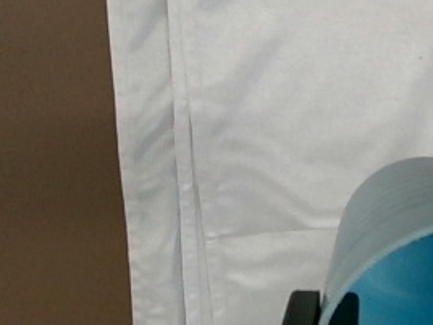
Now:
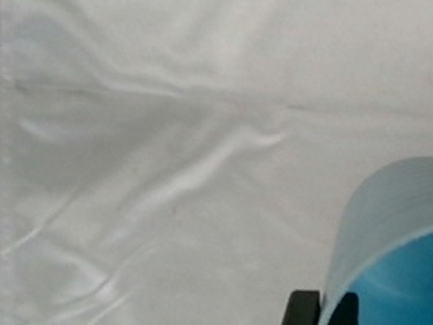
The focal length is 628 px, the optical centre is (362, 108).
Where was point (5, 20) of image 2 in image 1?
[203, 179]
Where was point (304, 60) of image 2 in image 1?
out of view
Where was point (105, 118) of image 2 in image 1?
[313, 257]
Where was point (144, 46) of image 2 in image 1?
[344, 181]
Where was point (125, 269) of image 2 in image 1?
out of view
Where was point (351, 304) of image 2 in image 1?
on the gripper
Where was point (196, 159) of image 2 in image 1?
hidden
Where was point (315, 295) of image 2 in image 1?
on the gripper
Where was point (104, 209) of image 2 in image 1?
out of view
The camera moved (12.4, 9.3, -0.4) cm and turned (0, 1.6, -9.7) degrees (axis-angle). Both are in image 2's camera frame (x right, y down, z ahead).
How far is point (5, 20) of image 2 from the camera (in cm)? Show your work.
Match in image 1: (203, 179)
Lens distortion: small
Corrected for the turn = (203, 179) rotated by (0, -1.6, 9.7) degrees = (174, 150)
Disparity in x = 174 - 5 = 169 px
Pixels from centre = 174 - 362 = -188 px
Depth = (focal length * move right - pixels from centre * move ahead) / disparity = (628 * 12.4 - (-188) * (-0.4)) / 169 = (7787.2 - 75.2) / 169 = 7712 / 169 = 45.6 cm
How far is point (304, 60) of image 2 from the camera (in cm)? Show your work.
Match in image 1: out of view, so can't triangulate
Estimated depth ≈ 45.8 cm
